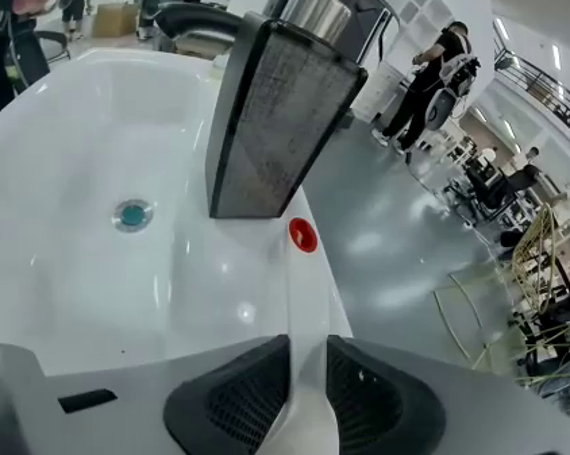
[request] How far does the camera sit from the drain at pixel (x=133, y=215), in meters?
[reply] 0.252 m
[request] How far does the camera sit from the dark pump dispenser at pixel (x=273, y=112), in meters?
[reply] 0.094 m
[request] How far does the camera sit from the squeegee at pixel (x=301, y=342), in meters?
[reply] 0.102 m
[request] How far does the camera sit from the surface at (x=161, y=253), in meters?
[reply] 0.238 m
